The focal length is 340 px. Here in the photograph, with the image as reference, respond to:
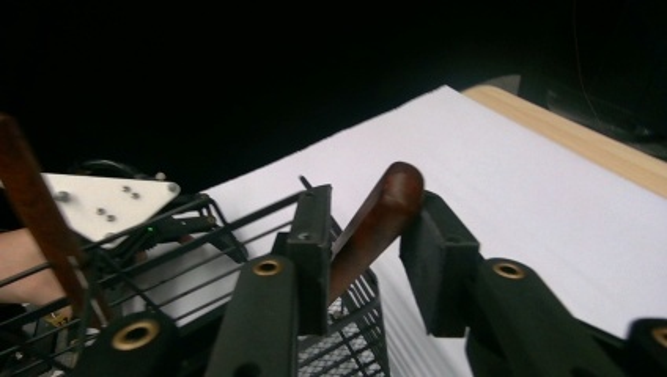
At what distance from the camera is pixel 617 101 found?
124.2 cm

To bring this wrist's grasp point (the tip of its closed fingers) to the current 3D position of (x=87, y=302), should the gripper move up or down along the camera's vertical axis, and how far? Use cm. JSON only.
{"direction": "down", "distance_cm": 4.1}

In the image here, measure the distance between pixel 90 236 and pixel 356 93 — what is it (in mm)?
1022

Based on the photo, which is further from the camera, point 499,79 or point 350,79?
point 499,79

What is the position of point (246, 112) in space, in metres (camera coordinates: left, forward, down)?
(0.260, 1.026, -0.228)

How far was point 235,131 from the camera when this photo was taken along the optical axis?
1048 mm

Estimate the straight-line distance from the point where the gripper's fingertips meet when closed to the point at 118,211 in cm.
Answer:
18.2

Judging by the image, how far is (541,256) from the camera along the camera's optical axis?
0.915 ft

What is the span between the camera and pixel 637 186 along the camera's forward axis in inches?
12.43

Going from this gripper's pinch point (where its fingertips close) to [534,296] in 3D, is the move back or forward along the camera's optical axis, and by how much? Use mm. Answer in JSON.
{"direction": "back", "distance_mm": 52}

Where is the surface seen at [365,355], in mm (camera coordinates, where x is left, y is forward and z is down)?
(-23, 244, 120)

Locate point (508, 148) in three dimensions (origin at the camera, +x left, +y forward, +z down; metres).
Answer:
(-0.197, 0.382, -0.045)

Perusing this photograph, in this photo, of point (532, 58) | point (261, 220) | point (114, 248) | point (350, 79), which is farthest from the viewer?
point (532, 58)

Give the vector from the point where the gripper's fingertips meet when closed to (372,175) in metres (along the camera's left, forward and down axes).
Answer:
(-0.035, 0.272, -0.021)

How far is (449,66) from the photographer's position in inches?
48.13

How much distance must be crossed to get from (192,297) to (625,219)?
389mm

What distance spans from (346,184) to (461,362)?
0.207 meters

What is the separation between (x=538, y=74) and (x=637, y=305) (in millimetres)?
1346

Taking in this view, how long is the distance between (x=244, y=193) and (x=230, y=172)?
0.767m

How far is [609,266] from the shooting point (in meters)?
0.264

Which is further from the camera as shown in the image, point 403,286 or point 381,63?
point 381,63

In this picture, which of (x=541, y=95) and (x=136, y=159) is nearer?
(x=136, y=159)

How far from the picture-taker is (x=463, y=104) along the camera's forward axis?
18.13 inches

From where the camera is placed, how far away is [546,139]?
0.384 metres

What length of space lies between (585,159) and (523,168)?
0.080 m

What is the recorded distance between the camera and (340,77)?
42.84 inches

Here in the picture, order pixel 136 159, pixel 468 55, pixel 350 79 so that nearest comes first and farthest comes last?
pixel 136 159
pixel 350 79
pixel 468 55
